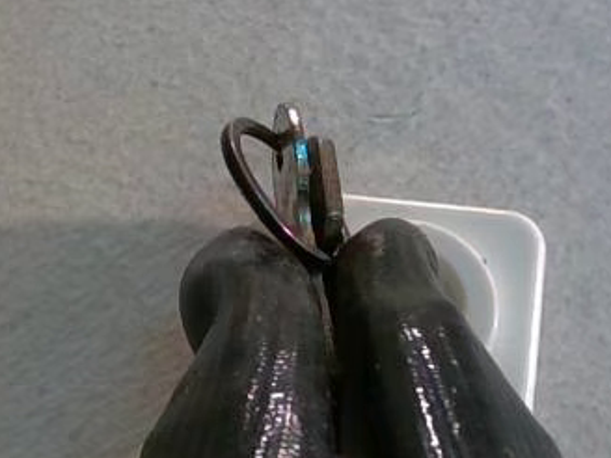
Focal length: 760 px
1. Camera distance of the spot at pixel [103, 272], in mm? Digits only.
144
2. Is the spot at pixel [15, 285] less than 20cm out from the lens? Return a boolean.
true
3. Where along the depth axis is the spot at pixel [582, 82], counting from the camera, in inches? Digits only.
5.7
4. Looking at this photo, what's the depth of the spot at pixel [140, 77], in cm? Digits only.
16.3
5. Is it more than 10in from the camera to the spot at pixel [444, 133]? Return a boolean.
false
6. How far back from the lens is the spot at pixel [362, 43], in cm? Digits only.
15.7
